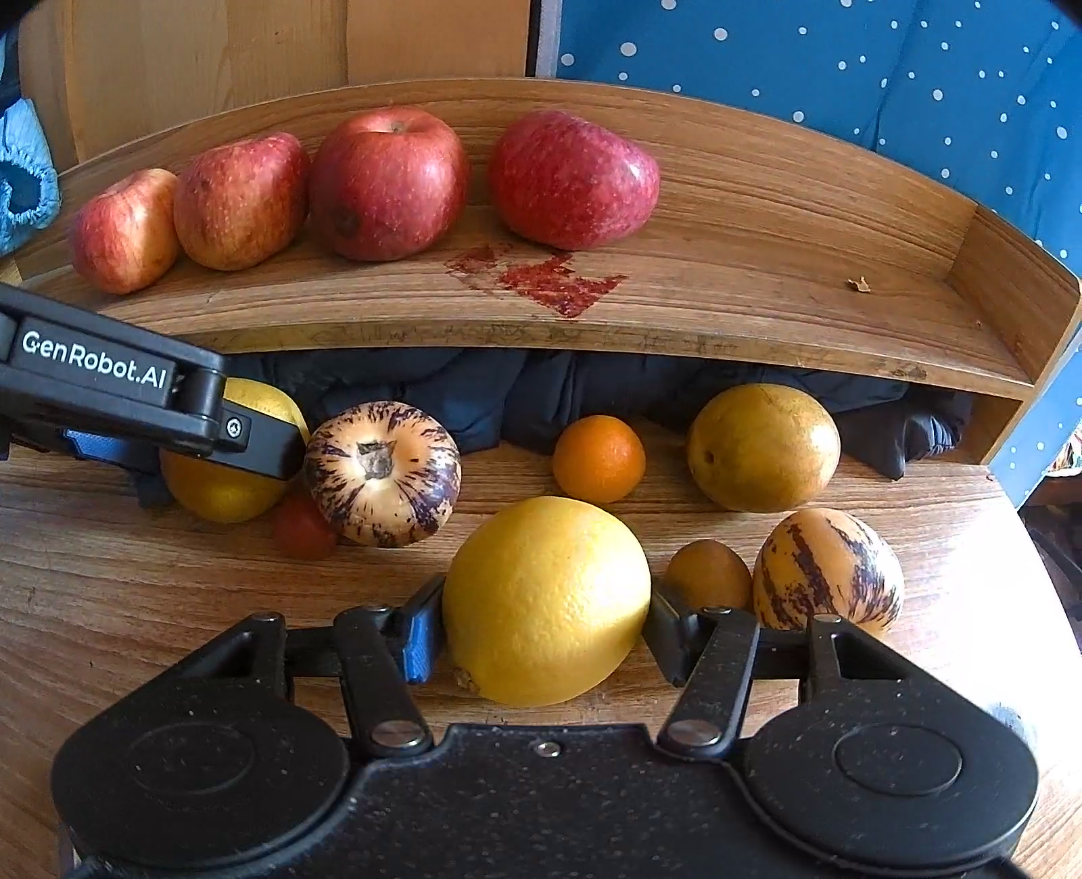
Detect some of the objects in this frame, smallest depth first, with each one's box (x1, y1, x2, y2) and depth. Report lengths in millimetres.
- purple striped pepino melon: [753, 508, 904, 636], 133 mm
- purple striped pepino melon: [304, 401, 461, 548], 150 mm
- red apple: [174, 133, 310, 270], 151 mm
- red apple: [310, 107, 470, 261], 154 mm
- small orange fruit: [663, 539, 752, 610], 158 mm
- small red tomato: [273, 492, 337, 561], 163 mm
- red apple: [488, 110, 660, 250], 165 mm
- small orange fruit: [552, 415, 646, 504], 182 mm
- dark blue jacket: [231, 348, 969, 479], 201 mm
- wooden shelf: [17, 79, 1080, 401], 232 mm

